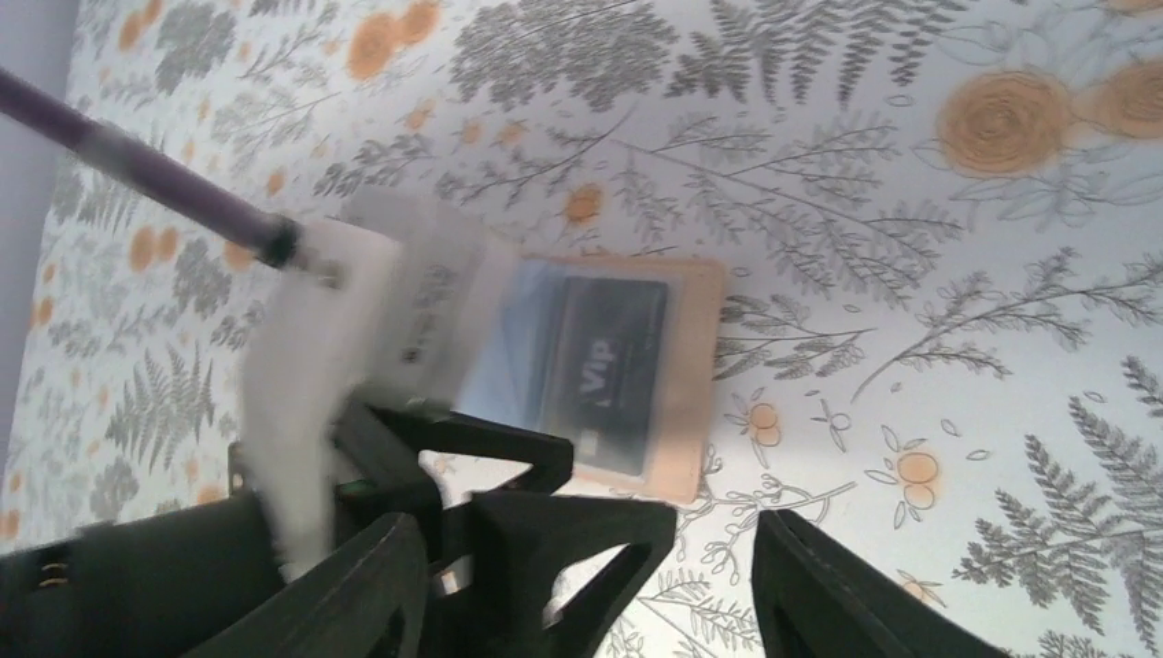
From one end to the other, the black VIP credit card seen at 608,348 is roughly 8.8 centimeters.
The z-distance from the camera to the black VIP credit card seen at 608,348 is 27.5 centimeters.
